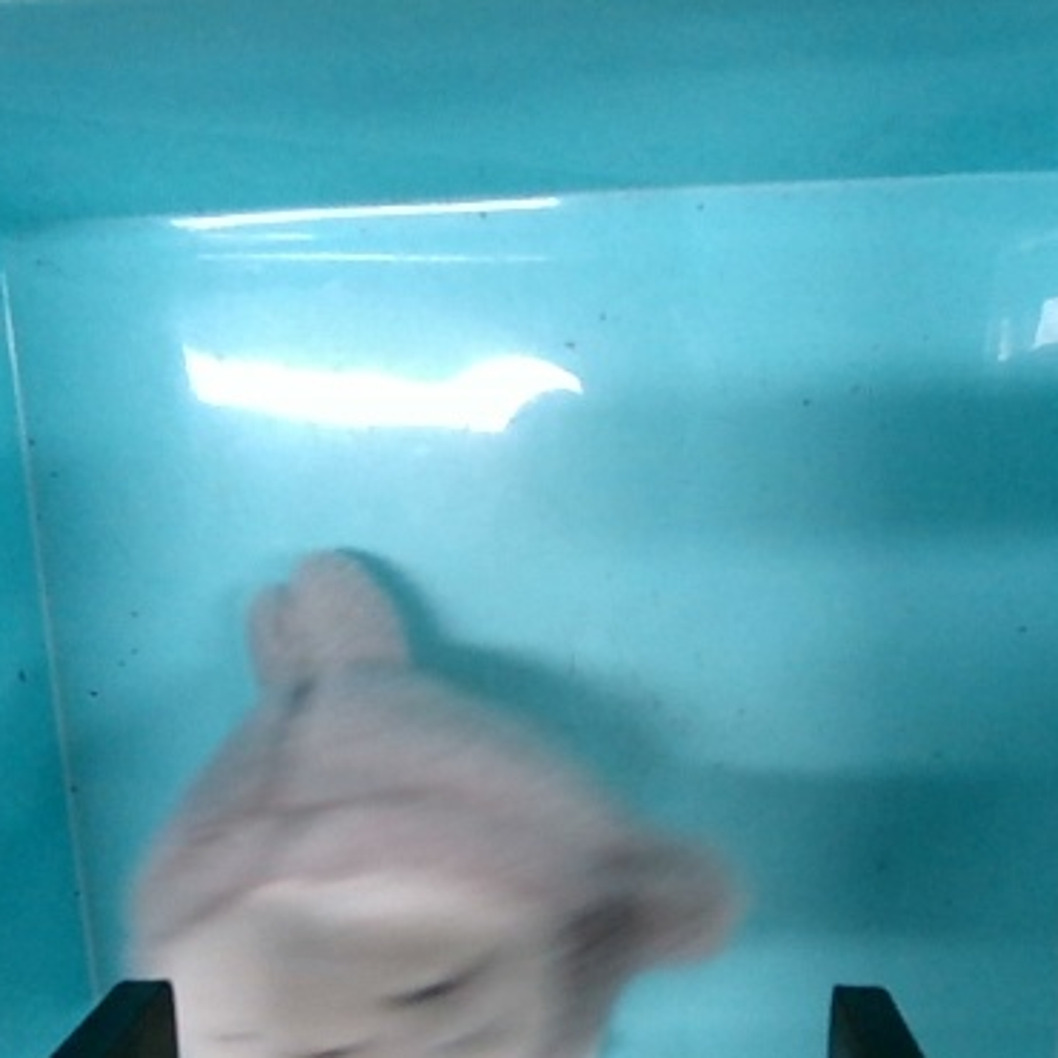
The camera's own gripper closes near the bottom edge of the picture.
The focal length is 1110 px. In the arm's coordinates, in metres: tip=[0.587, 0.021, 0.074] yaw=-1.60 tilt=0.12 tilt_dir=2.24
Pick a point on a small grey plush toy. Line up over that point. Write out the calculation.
Small grey plush toy: pixel (401, 916)
Going straight down, the gripper lands at: (533, 942)
Gap right in the image ~ -0.022 m
Gap up in the image ~ 0.007 m
Image right, in the arm's axes = (cos(yaw), sin(yaw)) = (cos(-1.60), sin(-1.60)) = (-0.029, -1.000)
Image up, in the arm's axes = (-sin(yaw), cos(yaw)) = (1.000, -0.029)
Move = gap right * image right + gap up * image up = -0.022 * (-0.029, -1.000) + 0.007 * (1.000, -0.029) = (0.008, 0.022) m
Goal = tip + move = (0.587, 0.021) + (0.008, 0.022) = (0.595, 0.043) m
Length of the move = sqrt(0.008**2 + 0.022**2) = 0.023 m
Already lined up (within 0.02 m)? 0.023 >= 0.02, so no
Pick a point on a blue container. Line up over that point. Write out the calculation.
Blue container: pixel (885, 376)
Going straight down, the gripper lands at: (533, 942)
Gap right in the image ~ 0.066 m
Gap up in the image ~ 0.100 m
Image right, in the arm's axes = (cos(yaw), sin(yaw)) = (cos(-1.60), sin(-1.60)) = (-0.029, -1.000)
Image up, in the arm's axes = (-sin(yaw), cos(yaw)) = (1.000, -0.029)
Move = gap right * image right + gap up * image up = 0.066 * (-0.029, -1.000) + 0.100 * (1.000, -0.029) = (0.098, -0.069) m
Goal = tip + move = (0.587, 0.021) + (0.098, -0.069) = (0.685, -0.048) m
Length of the move = sqrt(0.098**2 + (-0.069)**2) = 0.120 m
Already lined up (within 0.02 m)? 0.120 >= 0.02, so no
